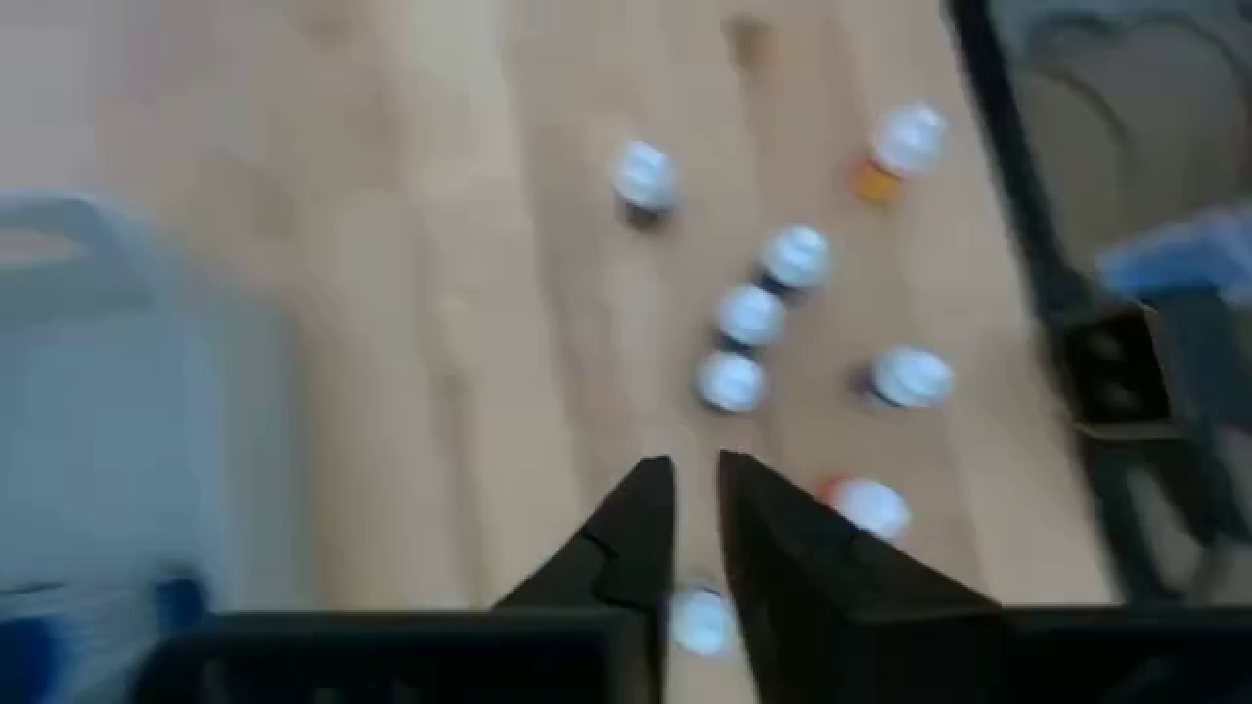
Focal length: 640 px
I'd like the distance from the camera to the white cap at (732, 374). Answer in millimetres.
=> 188 millimetres
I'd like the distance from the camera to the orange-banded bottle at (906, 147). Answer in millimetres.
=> 209 millimetres
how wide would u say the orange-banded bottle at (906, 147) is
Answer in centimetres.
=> 2 centimetres
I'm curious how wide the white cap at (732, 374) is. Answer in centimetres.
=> 2 centimetres
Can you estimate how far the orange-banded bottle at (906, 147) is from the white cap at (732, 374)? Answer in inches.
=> 4 inches
